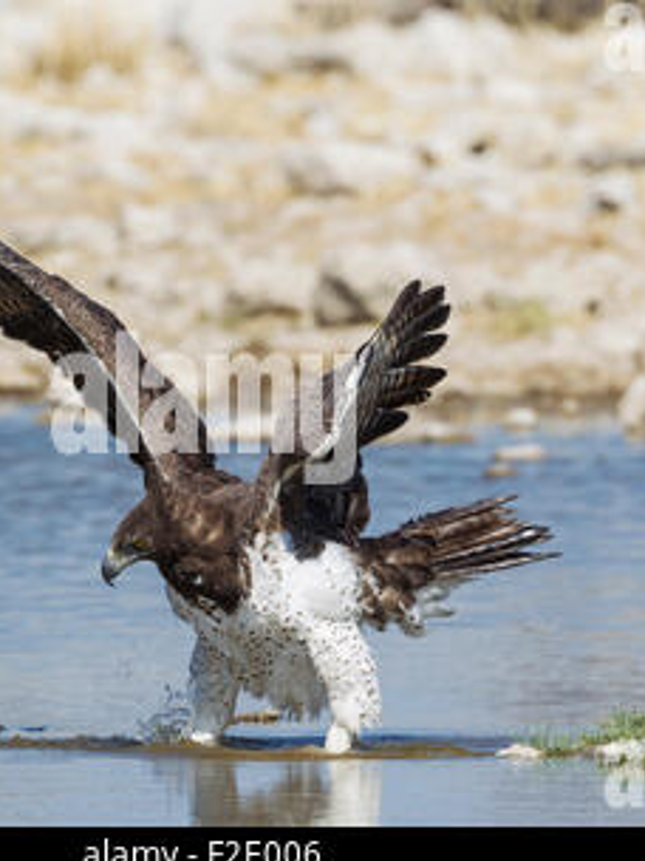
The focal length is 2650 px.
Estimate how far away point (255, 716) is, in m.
9.55
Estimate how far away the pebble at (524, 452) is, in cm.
1521.9
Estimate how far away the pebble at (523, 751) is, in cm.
832.0
